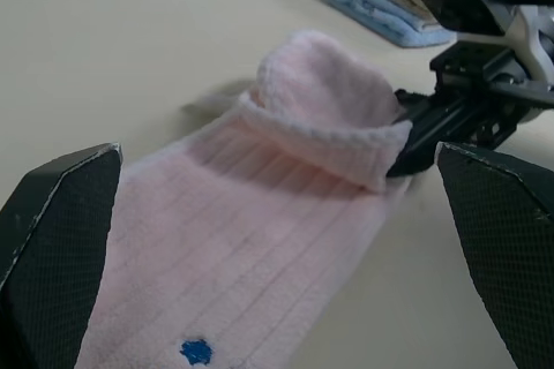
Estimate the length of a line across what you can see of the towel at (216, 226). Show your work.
Actual span ≈ 11.4 cm
Edge pixels: (134, 167), (324, 304)
Apparent span = √((324 − 134)² + (304 − 167)²) = 234 px
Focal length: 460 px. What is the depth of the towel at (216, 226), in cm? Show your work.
Distance = focal length × actual span ÷ apparent span = 460 × 11.4 ÷ 234 = 22.4 cm
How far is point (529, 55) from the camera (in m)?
0.27
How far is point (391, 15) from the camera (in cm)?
55.1
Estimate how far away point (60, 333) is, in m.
0.07
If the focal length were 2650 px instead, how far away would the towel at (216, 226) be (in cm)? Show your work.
Distance = focal length × actual span ÷ apparent span = 2650 × 11.4 ÷ 234 = 129.1 cm
